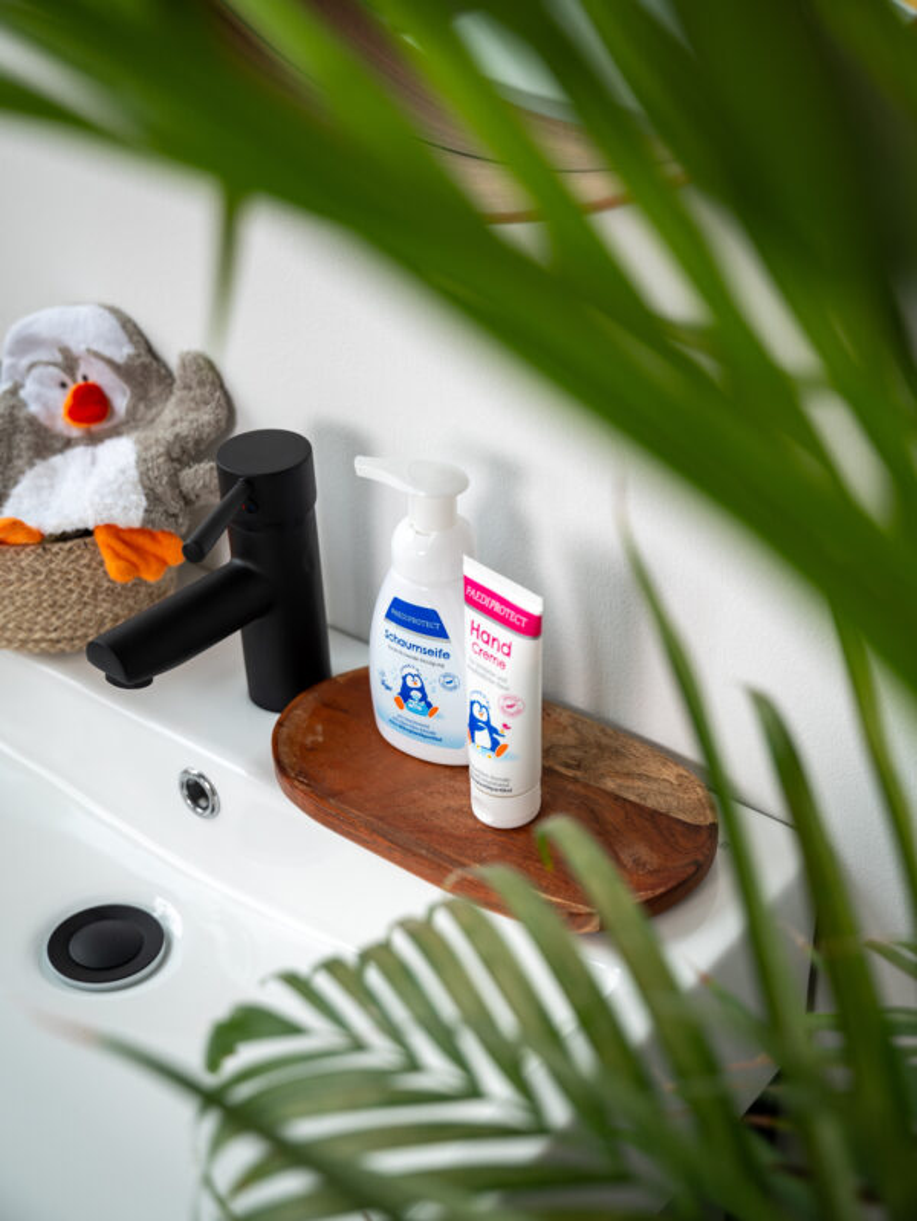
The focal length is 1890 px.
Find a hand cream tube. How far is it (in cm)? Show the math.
Pixel: (502, 697)
Edges: (489, 569), (508, 825)
Size in pixels = √((508 − 489)² + (825 − 569)²) = 257 px
Real size ≈ 13.6 cm
Distance from the camera = focal length × real size ÷ size in pixels = 1890 × 13.6 ÷ 257 = 100.0 cm
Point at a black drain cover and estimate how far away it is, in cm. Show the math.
Pixel: (106, 945)
Edges: (48, 955), (164, 935)
Size in pixels = √((164 − 48)² + (955 − 935)²) = 118 px
Real size ≈ 7.0 cm
Distance from the camera = focal length × real size ÷ size in pixels = 1890 × 7.0 ÷ 118 = 112.1 cm
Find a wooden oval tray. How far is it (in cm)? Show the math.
Pixel: (445, 821)
Edges: (274, 760), (714, 845)
Size in pixels = √((714 − 274)² + (845 − 760)²) = 448 px
Real size ≈ 25.2 cm
Distance from the camera = focal length × real size ÷ size in pixels = 1890 × 25.2 ÷ 448 = 106.3 cm
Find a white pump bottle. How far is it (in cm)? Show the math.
Pixel: (422, 613)
Edges: (422, 460), (422, 757)
Size in pixels = 757 − 460 = 297 px
Real size ≈ 16.5 cm
Distance from the camera = focal length × real size ÷ size in pixels = 1890 × 16.5 ÷ 297 = 105.0 cm
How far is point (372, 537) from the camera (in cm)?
120.2
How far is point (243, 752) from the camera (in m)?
1.135
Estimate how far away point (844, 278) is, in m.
0.574
